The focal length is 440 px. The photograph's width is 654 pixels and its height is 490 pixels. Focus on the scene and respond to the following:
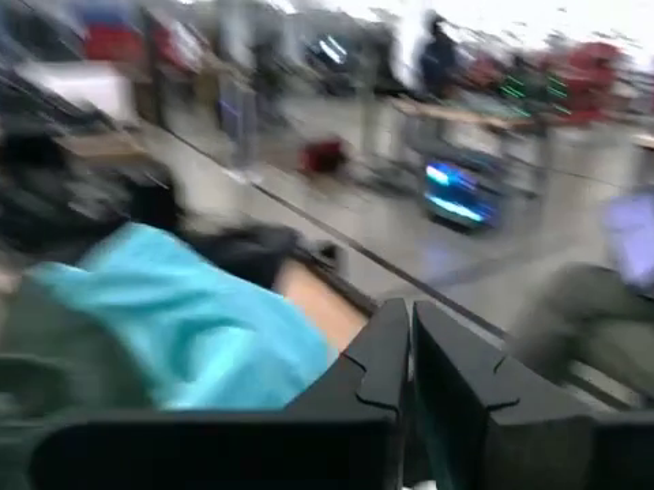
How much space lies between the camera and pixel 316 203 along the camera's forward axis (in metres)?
3.81

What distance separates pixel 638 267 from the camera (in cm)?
91.7

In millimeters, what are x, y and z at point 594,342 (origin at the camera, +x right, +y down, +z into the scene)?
(626, 228, 979)

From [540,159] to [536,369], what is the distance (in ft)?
9.72

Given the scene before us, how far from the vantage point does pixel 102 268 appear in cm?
32.1

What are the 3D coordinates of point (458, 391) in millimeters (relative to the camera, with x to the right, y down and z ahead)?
(21, 24, 70)

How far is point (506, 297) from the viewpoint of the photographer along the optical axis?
92.00 inches

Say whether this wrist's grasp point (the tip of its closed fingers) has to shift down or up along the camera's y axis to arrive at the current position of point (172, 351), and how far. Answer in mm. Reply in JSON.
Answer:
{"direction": "down", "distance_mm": 48}

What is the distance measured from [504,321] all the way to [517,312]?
4.98 inches

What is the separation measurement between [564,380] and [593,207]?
312.9 cm

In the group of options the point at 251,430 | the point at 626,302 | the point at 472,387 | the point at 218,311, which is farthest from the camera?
the point at 626,302

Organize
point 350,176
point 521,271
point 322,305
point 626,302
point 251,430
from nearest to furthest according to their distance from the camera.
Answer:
point 251,430
point 322,305
point 626,302
point 521,271
point 350,176

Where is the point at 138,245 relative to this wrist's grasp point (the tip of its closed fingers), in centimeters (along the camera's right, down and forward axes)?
(-15.5, -1.9, 22.4)

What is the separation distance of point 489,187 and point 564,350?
7.579 ft

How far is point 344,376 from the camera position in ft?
0.22

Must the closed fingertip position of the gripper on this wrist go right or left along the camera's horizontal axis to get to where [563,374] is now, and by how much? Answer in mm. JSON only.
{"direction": "right", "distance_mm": 597}

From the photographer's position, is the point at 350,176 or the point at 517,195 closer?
the point at 517,195

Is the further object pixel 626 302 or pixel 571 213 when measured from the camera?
pixel 571 213

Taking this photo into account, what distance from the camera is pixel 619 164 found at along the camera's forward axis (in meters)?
3.95

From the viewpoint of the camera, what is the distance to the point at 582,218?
11.233 feet

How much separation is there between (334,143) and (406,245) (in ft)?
5.96

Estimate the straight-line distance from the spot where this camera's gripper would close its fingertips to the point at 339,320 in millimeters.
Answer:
555

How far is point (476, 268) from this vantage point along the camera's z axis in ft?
8.71

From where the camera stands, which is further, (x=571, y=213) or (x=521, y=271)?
(x=571, y=213)

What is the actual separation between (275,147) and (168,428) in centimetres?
490.9

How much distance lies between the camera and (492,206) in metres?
3.19

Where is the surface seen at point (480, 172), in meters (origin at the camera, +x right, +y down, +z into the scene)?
(1.135, -0.538, 3.193)
